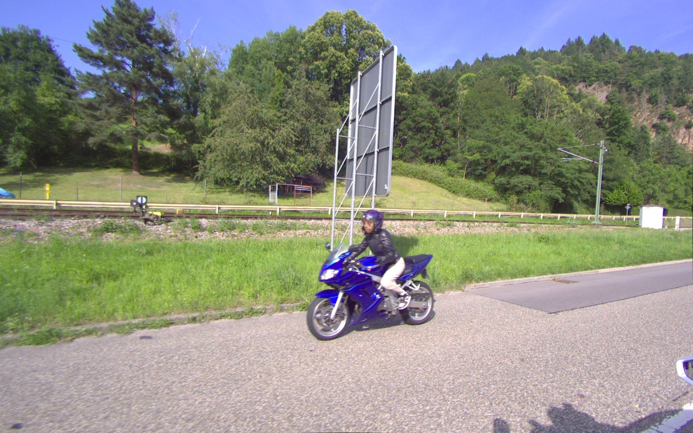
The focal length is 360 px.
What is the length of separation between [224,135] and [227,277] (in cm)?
3179

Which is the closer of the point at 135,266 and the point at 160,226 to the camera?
the point at 135,266

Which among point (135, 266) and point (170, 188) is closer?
point (135, 266)

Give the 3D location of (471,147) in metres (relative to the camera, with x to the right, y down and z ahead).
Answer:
(19.45, -10.91, 56.61)

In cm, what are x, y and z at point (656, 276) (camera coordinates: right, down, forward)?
(845, 152, 979)

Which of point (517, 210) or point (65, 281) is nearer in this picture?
point (65, 281)

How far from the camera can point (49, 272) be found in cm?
574

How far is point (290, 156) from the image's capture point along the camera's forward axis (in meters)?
36.5

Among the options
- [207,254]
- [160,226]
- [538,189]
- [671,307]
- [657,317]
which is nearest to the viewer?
[657,317]

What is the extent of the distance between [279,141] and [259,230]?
2497 centimetres

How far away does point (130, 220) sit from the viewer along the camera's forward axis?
10897mm

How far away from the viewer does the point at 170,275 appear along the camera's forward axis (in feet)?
20.7

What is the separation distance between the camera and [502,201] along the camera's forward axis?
5266cm

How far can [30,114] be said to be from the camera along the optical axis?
33.9m

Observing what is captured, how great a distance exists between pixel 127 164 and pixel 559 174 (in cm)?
5411

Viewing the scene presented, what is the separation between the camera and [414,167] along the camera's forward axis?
5900cm

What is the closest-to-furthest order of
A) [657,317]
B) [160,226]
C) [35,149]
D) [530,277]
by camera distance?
[657,317] → [530,277] → [160,226] → [35,149]

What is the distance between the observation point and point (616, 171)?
57.7m

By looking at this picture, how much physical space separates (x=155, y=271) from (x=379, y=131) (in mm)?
5158

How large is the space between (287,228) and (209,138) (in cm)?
2549

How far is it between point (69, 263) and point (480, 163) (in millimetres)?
58958

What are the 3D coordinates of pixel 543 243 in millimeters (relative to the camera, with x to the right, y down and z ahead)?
(7815, 925, 14271)

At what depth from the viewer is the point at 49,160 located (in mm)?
37726
